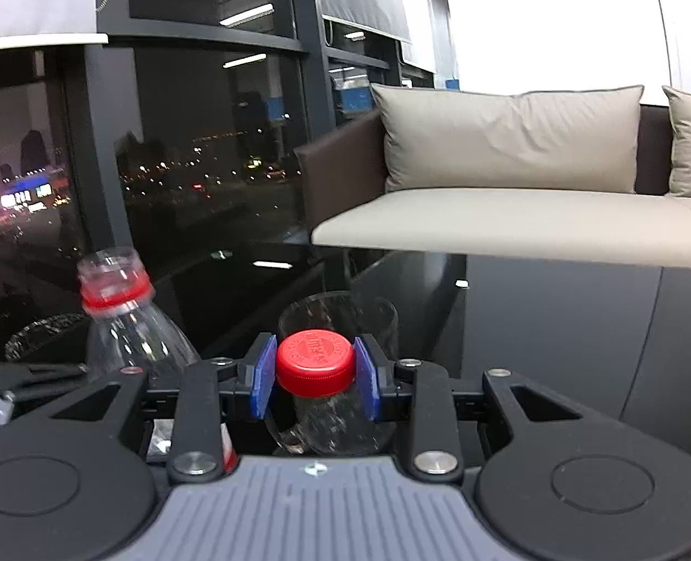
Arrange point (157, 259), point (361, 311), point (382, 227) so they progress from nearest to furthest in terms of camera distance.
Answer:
point (361, 311), point (382, 227), point (157, 259)

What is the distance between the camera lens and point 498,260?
23.02 inches

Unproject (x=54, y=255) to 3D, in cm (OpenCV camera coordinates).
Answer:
(-94.8, -6.6, 109.1)

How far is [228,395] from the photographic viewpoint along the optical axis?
0.293 ft

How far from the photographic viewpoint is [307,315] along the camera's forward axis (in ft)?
0.96

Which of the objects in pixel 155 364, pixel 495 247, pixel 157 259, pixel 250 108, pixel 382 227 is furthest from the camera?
pixel 250 108

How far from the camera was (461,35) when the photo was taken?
131.6cm

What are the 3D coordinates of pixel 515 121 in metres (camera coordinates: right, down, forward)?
(0.547, -0.492, 1.147)

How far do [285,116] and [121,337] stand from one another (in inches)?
85.51

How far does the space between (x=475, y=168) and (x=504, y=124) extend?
0.577ft

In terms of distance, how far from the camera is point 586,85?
115.4 centimetres

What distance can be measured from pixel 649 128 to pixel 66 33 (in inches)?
71.90

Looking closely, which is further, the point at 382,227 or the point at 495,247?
the point at 382,227

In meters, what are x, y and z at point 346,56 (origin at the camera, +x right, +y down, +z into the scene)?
(0.022, -1.408, 2.309)

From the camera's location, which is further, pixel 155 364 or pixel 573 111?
pixel 573 111

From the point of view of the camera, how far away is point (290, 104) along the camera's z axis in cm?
211.5

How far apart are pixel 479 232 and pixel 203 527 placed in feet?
2.83

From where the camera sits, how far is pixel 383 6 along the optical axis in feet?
7.99

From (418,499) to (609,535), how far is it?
0.03 m

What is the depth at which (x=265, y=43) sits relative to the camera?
5.765 ft

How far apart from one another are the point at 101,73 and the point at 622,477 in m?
1.45

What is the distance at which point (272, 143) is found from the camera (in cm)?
205.6
